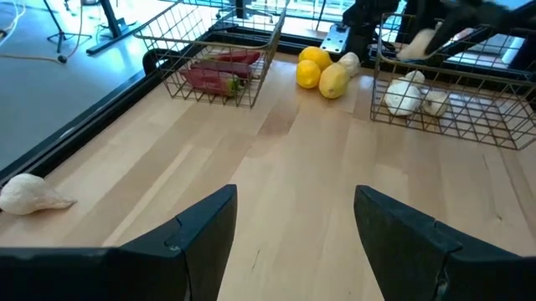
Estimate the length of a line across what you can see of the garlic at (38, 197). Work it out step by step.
Actual size ≈ 3.9 cm
Edges: (38, 176), (38, 210)
Apparent size = 210 - 176 = 34 px
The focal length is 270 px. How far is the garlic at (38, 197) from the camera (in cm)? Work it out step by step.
Distance = focal length * actual size / apparent size = 270 * 3.9 / 34 = 31.0 cm
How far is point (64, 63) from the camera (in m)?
2.409
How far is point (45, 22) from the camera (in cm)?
302.1
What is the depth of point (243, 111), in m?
0.484
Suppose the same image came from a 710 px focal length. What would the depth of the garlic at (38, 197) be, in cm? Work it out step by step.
Distance = focal length * actual size / apparent size = 710 * 3.9 / 34 = 81.4 cm
